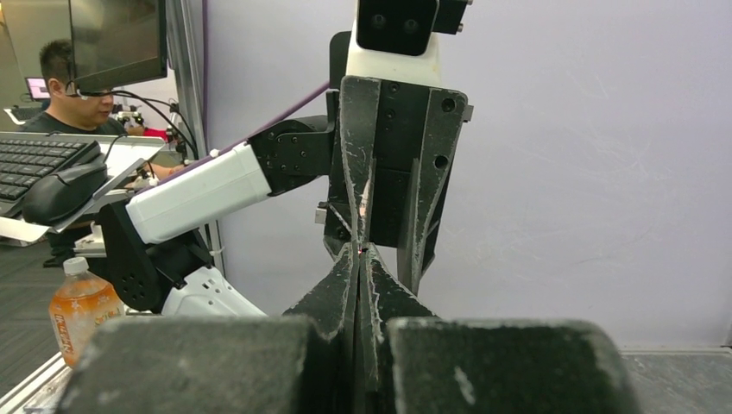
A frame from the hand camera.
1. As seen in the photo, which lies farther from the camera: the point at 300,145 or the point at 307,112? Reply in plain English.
It would be the point at 307,112.
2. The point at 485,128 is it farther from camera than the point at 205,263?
yes
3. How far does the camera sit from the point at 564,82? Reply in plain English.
Close to 60.7 cm.
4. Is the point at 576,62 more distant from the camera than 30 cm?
yes
